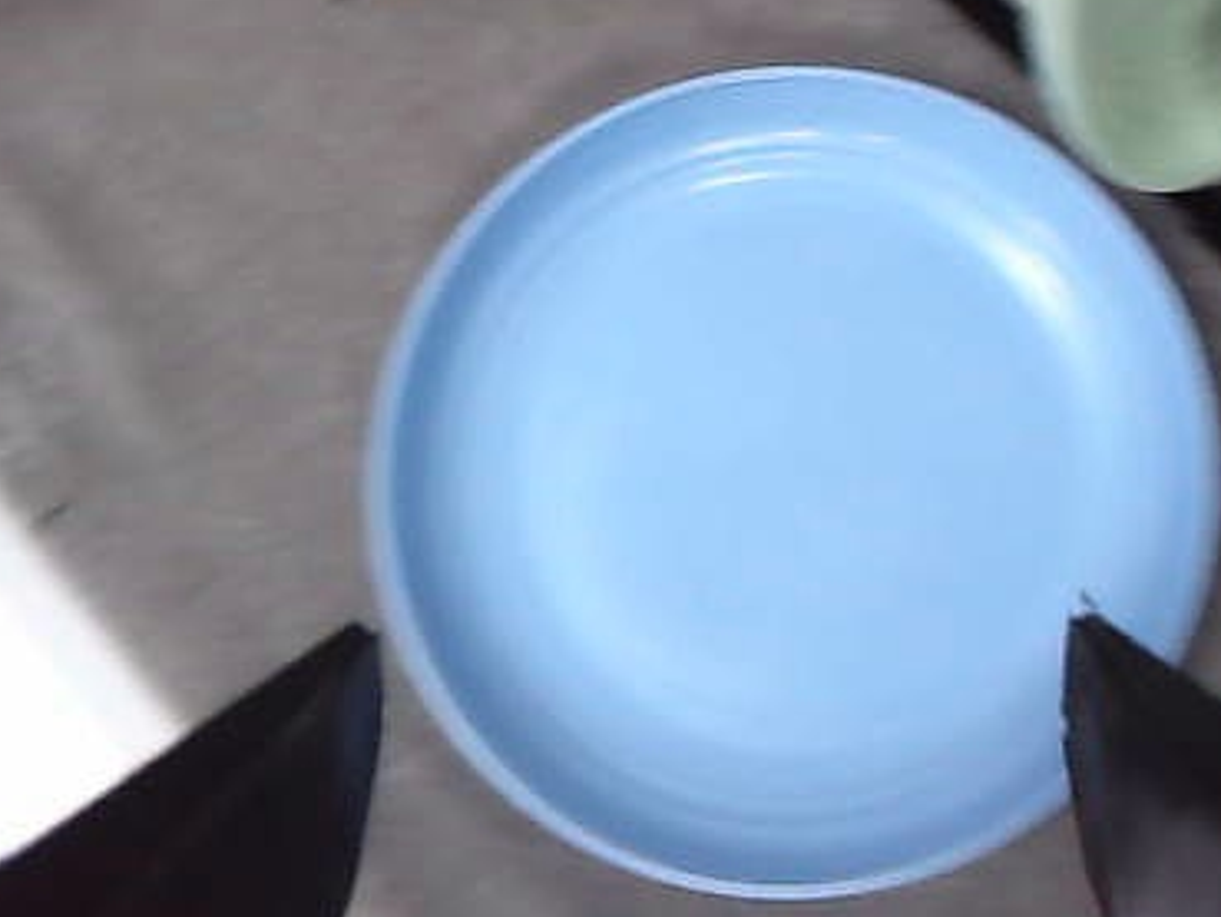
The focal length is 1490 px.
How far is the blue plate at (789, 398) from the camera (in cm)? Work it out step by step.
Real span ≈ 20.1 cm
Edge pixels: (527, 813), (1047, 149)
Span in the image = √((1047 - 527)² + (813 - 149)²) = 843 px
Depth = focal length · real span / span in the image = 1490 · 20.1 / 843 = 35.5 cm
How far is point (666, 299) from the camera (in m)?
0.389
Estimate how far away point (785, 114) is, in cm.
38.9
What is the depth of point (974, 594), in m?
0.363
